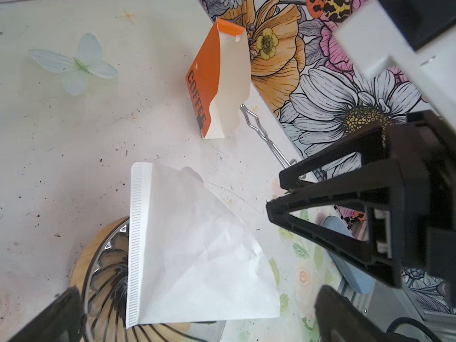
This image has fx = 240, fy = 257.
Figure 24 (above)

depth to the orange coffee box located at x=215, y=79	369 mm.
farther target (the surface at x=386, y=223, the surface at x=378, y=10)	The surface at x=386, y=223.
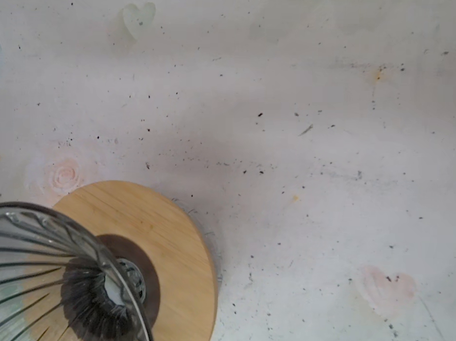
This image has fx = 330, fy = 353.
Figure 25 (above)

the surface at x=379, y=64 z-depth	283 mm.
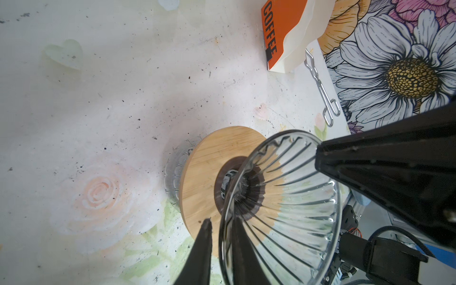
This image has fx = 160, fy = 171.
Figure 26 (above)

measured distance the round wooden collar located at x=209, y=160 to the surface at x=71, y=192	167 mm.
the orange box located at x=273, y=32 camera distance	311 mm.
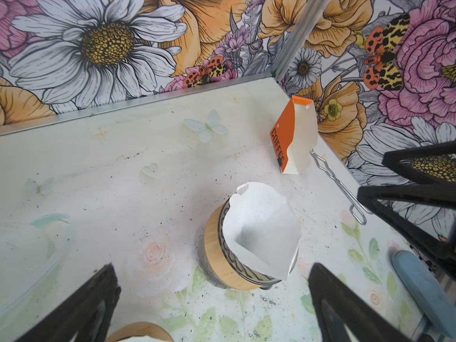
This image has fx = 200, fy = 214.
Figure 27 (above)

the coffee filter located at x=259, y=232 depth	302 mm.
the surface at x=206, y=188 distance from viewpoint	441 mm.
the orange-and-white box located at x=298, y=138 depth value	469 mm.
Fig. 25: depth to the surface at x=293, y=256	267 mm.
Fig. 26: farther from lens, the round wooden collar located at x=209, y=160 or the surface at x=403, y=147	The round wooden collar located at x=209, y=160.
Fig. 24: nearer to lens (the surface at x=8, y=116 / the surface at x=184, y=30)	The surface at x=8, y=116.
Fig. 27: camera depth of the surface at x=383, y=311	449 mm.
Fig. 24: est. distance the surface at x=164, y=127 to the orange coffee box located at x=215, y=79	112 mm.
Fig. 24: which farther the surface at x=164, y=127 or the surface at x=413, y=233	The surface at x=164, y=127.
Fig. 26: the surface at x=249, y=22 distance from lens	325 mm.
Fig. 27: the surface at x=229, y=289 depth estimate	366 mm.
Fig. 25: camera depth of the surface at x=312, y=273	263 mm.
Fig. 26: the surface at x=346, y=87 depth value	507 mm.
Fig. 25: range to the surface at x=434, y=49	280 mm.
